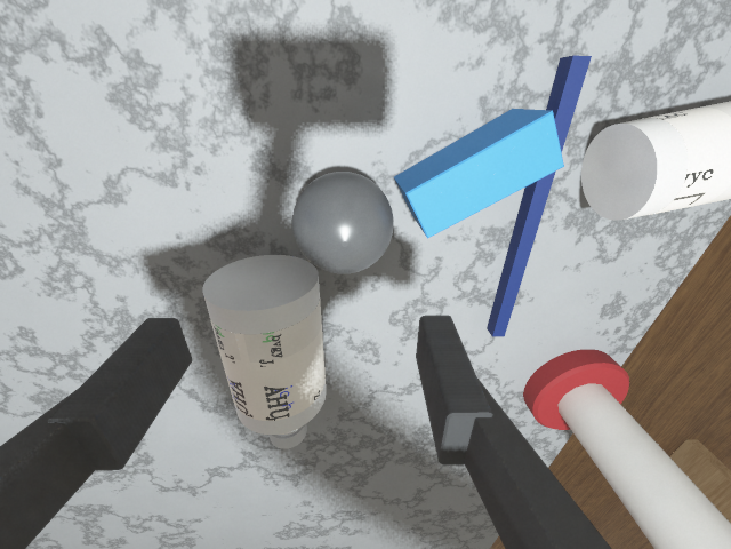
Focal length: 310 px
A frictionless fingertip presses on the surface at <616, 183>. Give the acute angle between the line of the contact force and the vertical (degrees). Roughly 90 deg.
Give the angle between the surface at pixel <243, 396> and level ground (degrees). Roughly 29 deg.
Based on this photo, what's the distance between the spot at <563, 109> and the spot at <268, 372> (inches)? Roughly 8.7 in.
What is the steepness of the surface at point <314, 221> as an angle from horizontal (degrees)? Roughly 38 deg.
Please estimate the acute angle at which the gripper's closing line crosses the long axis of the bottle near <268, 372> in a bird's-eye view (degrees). Roughly 89 deg.
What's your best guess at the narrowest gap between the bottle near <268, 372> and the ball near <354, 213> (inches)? Roughly 0.3 in.
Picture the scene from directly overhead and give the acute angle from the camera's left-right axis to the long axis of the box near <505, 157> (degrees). Roughly 29 deg.
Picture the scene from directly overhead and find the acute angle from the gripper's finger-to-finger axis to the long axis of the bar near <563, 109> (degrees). Roughly 88 deg.
